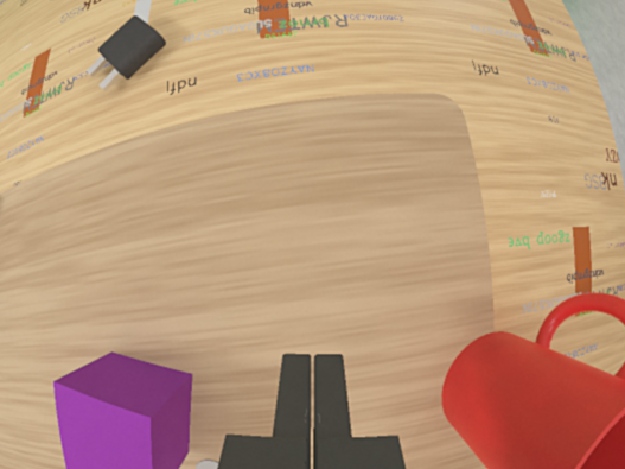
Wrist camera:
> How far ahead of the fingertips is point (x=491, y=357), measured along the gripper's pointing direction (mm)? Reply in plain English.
The forward distance from the fingertips along the gripper's pointing direction to point (x=491, y=357) is 35 millimetres.
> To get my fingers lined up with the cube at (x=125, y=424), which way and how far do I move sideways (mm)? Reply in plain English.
Centering the tool tip on the cube at (x=125, y=424) calls for a sideways translation of 85 millimetres left.
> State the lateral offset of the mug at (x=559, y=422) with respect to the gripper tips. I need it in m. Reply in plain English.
Measured left/right from the fingertips, the mug at (x=559, y=422) sits 0.089 metres right.
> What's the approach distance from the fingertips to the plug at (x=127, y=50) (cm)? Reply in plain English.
Measured along the approach axis, the fingertips are short of the plug at (x=127, y=50) by 11.1 centimetres.
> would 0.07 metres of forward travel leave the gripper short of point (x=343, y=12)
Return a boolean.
True
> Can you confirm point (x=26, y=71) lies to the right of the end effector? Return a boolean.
False
